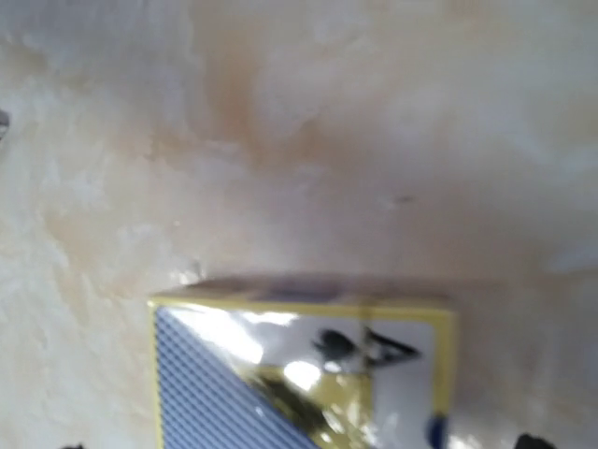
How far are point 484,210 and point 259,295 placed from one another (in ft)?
0.227

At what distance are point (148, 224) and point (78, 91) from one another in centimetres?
6.4

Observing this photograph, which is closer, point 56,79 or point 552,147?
point 552,147

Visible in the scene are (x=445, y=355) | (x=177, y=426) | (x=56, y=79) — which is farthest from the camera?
(x=56, y=79)

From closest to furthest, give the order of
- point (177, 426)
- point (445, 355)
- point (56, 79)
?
point (445, 355), point (177, 426), point (56, 79)

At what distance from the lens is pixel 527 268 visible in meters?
0.122

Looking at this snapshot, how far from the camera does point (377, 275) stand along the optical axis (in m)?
0.137

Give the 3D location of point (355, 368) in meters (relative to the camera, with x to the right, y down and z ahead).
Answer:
(0.016, 0.037, 0.119)

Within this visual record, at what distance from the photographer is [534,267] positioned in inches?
4.77

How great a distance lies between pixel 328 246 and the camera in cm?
14.2

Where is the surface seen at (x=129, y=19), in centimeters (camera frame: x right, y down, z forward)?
(-6.3, -7.8, 16.7)

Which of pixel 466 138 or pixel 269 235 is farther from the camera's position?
pixel 269 235

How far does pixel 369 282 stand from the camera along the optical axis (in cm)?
13.8

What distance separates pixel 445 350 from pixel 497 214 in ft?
0.132

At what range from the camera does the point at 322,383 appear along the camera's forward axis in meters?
0.123

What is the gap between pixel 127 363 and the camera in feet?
0.561

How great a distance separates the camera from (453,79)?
127mm

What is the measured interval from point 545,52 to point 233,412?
0.134 meters

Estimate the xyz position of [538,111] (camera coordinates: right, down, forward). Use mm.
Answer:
(66, -31, 119)

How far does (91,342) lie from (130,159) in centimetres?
7.4

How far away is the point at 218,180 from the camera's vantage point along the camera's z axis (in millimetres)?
155

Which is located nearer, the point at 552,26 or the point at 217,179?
the point at 552,26

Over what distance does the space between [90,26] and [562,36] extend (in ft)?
0.554
